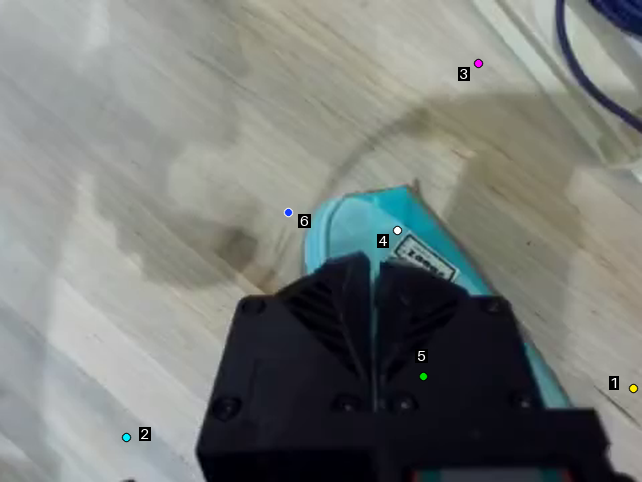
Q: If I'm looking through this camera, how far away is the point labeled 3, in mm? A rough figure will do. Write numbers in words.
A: Two hundred sixty-six millimetres.
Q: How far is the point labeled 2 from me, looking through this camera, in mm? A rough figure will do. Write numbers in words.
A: Three hundred seventy-one millimetres.
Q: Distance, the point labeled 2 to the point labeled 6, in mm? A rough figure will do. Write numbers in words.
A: Two hundred eight millimetres.
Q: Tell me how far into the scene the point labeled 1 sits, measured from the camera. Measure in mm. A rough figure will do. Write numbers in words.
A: Two hundred sixty-nine millimetres.
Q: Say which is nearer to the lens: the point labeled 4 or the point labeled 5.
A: The point labeled 5.
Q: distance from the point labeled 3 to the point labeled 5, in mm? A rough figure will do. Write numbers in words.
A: One hundred ninety-nine millimetres.
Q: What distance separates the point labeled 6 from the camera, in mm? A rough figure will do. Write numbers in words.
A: Three hundred ten millimetres.
